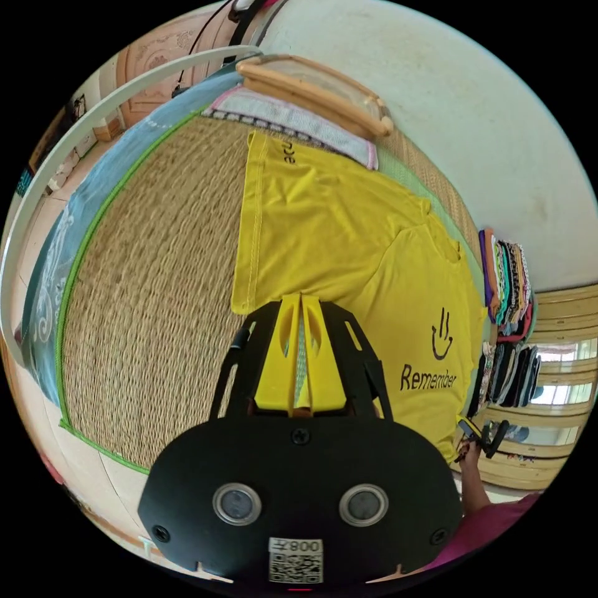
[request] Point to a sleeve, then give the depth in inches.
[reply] (299, 230), 9.5 in
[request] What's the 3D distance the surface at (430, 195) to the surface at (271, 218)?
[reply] About 24.1 in
